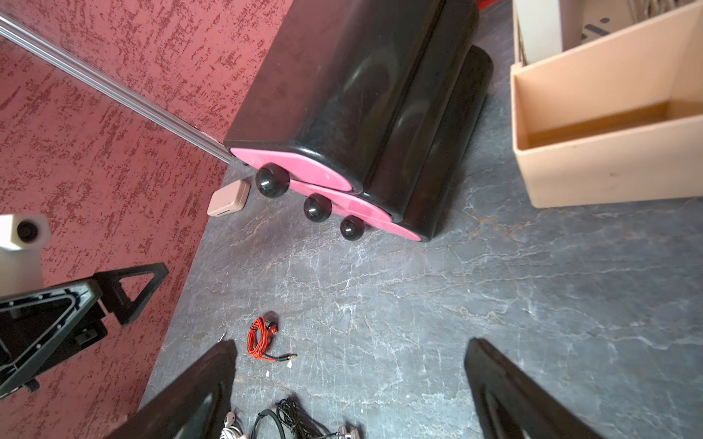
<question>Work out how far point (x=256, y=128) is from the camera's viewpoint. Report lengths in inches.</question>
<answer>about 8.5 inches</answer>
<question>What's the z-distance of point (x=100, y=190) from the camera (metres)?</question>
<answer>about 0.626 metres</answer>
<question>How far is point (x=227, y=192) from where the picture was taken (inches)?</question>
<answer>about 25.4 inches</answer>
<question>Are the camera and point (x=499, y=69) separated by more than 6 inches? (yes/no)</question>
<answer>yes</answer>
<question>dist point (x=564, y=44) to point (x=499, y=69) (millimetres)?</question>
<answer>about 154 millimetres</answer>
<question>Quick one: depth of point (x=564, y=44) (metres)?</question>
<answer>about 0.157 metres</answer>
